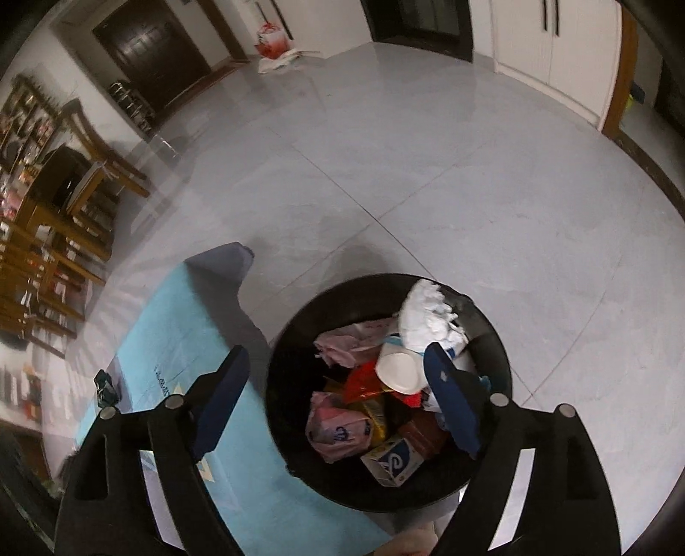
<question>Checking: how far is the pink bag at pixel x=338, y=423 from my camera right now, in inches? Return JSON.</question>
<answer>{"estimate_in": 9.1}</answer>
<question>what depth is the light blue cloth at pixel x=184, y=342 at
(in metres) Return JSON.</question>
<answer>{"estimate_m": 0.318}</answer>
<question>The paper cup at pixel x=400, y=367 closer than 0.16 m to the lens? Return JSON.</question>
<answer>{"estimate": false}</answer>
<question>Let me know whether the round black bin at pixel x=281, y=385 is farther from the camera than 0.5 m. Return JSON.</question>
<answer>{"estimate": false}</answer>
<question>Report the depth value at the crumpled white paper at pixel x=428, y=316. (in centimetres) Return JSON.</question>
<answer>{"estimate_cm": 22.1}</answer>
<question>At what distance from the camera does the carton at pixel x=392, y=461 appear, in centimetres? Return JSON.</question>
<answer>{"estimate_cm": 21.7}</answer>
